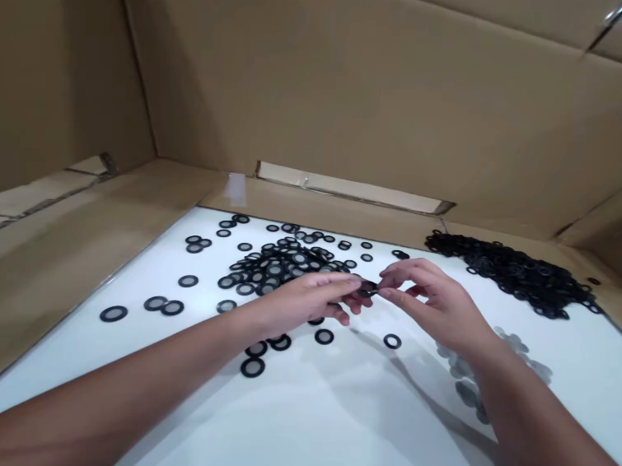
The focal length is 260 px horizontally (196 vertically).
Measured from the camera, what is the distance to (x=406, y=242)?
21.21 inches

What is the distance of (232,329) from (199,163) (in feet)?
1.836

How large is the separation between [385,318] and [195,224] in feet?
1.239

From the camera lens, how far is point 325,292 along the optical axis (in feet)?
0.848

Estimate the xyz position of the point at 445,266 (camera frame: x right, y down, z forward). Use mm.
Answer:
(273, 89, 501)

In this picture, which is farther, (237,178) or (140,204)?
(237,178)

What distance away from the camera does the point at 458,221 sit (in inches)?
25.35

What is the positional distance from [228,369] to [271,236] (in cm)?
26.9

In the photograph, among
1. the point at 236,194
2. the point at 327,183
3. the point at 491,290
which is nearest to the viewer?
the point at 491,290

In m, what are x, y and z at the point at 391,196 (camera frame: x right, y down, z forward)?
(0.222, -0.135, 0.695)

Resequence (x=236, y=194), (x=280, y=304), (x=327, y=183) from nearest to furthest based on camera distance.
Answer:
(x=280, y=304)
(x=236, y=194)
(x=327, y=183)

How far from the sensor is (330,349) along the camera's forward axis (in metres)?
0.315

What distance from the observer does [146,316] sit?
326 millimetres

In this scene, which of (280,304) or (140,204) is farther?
(140,204)

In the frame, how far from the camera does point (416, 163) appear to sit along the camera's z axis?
1.849ft

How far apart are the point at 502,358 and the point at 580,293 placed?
0.464 metres

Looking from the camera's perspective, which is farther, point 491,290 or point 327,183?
point 327,183

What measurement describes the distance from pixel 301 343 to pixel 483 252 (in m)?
0.447

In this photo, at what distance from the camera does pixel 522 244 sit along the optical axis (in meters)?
0.618

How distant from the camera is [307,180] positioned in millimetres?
701

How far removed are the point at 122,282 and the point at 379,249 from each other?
1.329 feet

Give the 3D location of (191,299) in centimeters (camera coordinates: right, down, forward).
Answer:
(-15.2, 11.4, 35.3)

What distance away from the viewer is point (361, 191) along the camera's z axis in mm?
696
